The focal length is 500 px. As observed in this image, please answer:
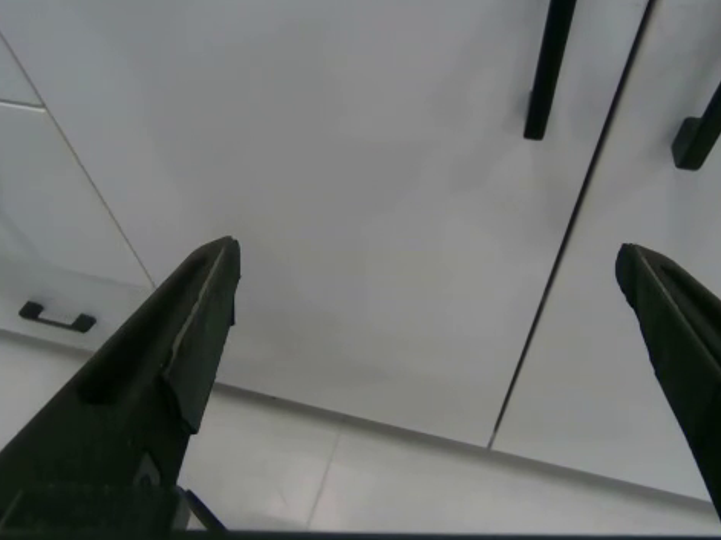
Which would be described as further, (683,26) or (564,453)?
(564,453)

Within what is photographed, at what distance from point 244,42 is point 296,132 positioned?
7.0 centimetres

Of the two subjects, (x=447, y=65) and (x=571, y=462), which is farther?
(x=571, y=462)

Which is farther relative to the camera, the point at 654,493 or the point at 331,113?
the point at 654,493

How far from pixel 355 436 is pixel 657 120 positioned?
2.003 feet

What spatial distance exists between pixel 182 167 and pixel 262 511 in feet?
1.650

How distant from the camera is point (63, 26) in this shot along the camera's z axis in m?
0.359

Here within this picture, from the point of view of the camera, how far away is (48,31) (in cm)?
36.6

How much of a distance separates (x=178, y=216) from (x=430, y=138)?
0.276m

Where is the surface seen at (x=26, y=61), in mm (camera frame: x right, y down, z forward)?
(-253, -158, 395)

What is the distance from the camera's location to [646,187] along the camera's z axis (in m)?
0.312

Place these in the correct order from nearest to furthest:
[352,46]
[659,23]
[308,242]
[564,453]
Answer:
[659,23] < [352,46] < [308,242] < [564,453]

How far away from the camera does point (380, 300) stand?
1.583ft

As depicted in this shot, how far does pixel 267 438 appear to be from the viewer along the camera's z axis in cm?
76.5

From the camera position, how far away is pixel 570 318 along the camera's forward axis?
416 millimetres

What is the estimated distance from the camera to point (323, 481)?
720 mm

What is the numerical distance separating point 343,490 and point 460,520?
16.6 centimetres

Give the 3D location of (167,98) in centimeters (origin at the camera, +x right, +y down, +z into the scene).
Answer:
(-14.4, -12.9, 38.4)

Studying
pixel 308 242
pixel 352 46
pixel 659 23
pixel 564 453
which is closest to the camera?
pixel 659 23

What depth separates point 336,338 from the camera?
557 mm

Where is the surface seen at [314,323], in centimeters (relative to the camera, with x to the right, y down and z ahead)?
(-4.9, 5.8, 54.5)

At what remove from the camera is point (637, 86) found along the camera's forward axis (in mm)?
267

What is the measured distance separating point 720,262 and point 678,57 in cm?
15.7
